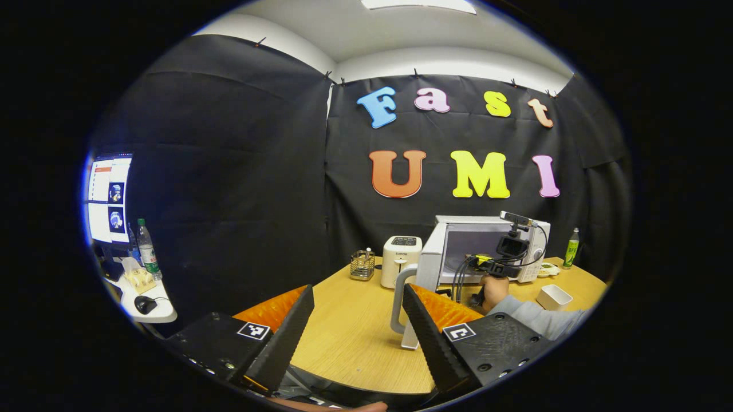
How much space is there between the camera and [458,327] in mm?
66

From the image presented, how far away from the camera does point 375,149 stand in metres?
1.047

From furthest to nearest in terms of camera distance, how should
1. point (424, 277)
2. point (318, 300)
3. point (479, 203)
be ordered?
point (479, 203), point (318, 300), point (424, 277)

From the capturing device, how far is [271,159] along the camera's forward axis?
781 millimetres

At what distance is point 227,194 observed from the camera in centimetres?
61.3

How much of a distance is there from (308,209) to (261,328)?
3.127 ft

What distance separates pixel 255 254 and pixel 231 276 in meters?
0.175

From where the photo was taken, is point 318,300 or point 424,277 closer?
point 424,277

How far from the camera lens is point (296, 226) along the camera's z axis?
35.86 inches

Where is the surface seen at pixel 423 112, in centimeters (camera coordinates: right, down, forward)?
(37.0, -69.1, 97.1)

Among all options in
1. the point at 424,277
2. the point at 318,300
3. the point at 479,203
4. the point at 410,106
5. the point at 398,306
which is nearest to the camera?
the point at 424,277

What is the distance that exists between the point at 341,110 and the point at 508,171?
1162mm

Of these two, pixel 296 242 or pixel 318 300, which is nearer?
pixel 318 300

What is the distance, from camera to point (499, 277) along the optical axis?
13.02 inches

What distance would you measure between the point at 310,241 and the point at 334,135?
758mm

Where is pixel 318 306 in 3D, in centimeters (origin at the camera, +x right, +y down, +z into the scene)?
(-13.0, 30.9, 43.0)

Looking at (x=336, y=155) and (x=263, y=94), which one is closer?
(x=263, y=94)

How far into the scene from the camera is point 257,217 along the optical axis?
737mm

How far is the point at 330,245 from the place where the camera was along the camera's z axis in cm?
109.3

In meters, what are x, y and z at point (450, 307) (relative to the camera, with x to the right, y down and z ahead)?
(0.057, 0.074, 0.095)

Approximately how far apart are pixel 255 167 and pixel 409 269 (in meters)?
0.800

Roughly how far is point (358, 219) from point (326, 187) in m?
0.289

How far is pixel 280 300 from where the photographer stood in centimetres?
10.3
